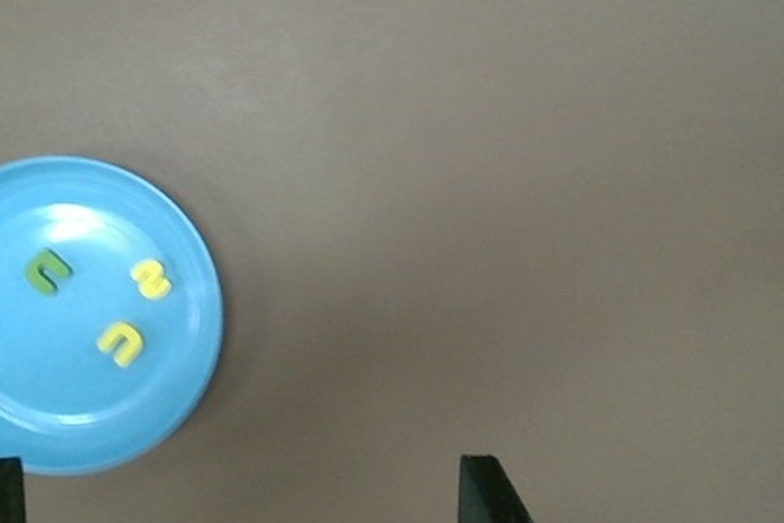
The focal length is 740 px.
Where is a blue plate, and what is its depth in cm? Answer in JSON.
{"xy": [59, 303], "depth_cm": 46.9}
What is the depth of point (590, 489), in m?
0.503
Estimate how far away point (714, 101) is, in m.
0.500
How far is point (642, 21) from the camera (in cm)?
49.5
